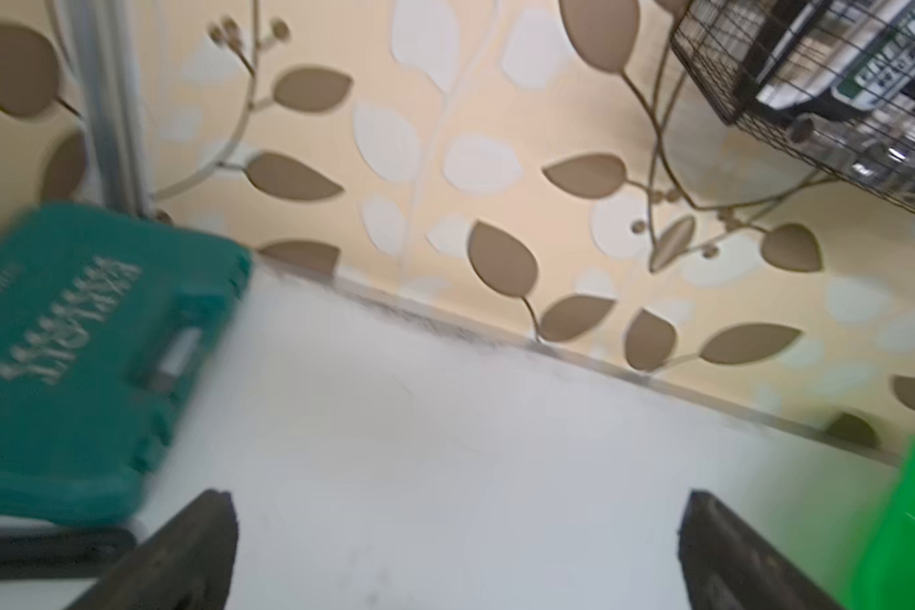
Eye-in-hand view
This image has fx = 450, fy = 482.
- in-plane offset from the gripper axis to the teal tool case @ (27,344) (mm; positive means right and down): -309, 108
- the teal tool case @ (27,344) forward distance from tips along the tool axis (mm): 198
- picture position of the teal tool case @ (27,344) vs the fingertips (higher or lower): higher
